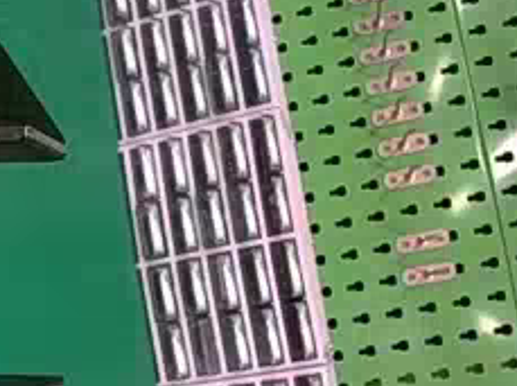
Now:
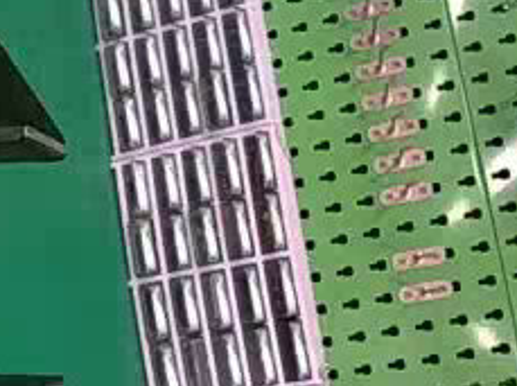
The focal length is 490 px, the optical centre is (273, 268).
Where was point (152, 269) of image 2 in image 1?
[160, 251]
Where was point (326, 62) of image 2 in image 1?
[330, 46]
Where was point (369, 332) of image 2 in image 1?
[373, 314]
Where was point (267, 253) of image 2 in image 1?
[273, 235]
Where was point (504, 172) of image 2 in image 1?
[508, 155]
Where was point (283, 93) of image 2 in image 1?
[288, 78]
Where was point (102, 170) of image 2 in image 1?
[111, 155]
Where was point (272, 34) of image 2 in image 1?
[276, 19]
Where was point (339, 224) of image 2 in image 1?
[344, 207]
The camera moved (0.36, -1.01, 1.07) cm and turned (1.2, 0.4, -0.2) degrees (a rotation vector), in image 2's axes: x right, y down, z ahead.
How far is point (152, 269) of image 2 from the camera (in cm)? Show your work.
Same point in image 1: (160, 251)
Lens distortion: small
Corrected for the turn = (160, 251) rotated by (-1.2, -0.4, 0.2) degrees = (156, 261)
Disparity in y = 261 − 269 = -8 px, too small to triangulate
Depth ≈ 62.9 cm
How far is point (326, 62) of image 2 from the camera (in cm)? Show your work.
Same point in image 1: (330, 46)
Lens distortion: small
Corrected for the turn = (330, 46) rotated by (-1.2, -0.4, 0.2) degrees = (327, 59)
Disparity in y = 59 − 62 = -3 px, too small to triangulate
Depth ≈ 76.6 cm
